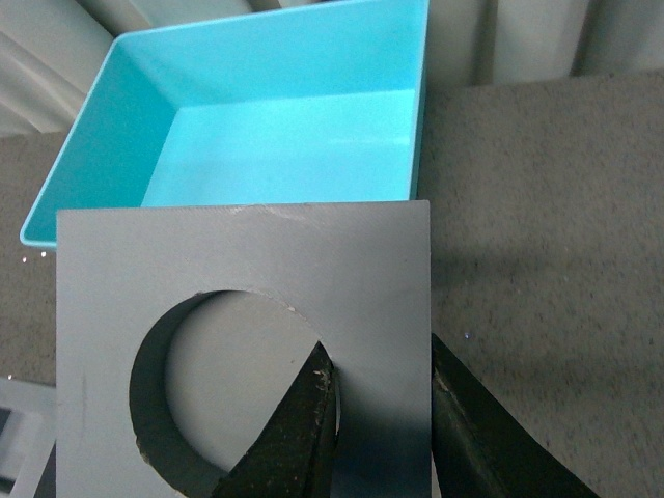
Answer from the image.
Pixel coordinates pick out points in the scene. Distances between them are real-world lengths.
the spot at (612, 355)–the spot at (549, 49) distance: 0.263 meters
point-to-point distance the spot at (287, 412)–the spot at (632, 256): 0.322 meters
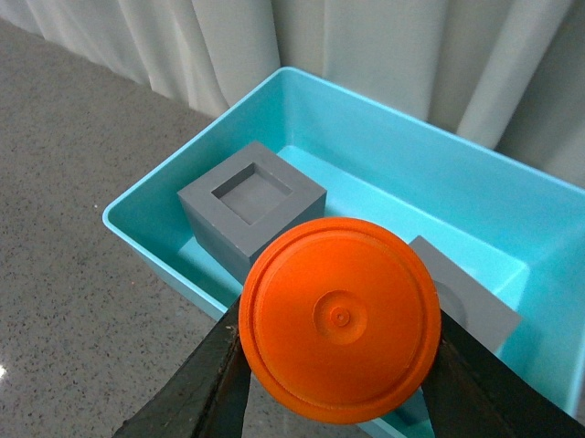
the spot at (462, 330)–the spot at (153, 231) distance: 0.288 meters
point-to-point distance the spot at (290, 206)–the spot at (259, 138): 0.128 meters
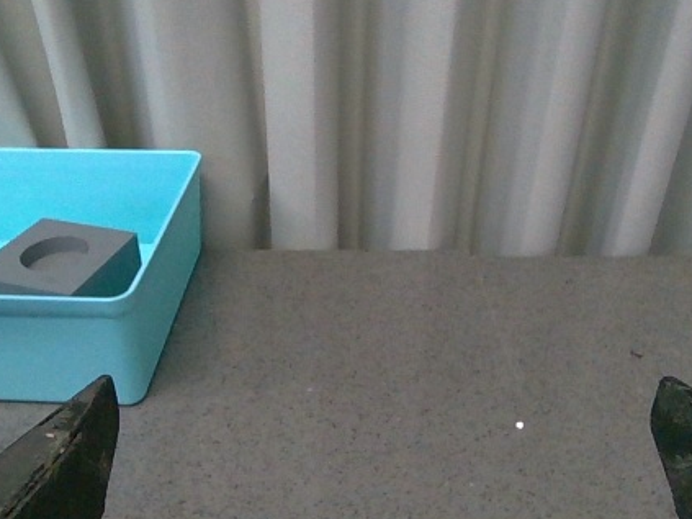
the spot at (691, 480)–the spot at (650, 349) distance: 0.481 meters
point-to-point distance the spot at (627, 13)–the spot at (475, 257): 0.255 meters
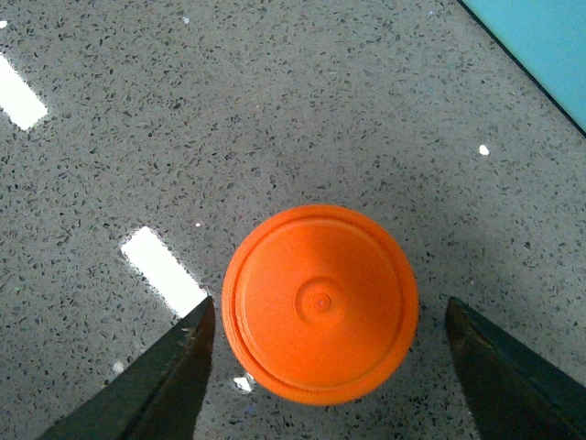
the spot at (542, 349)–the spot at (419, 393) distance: 0.058 meters
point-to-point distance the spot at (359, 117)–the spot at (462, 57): 0.060 meters
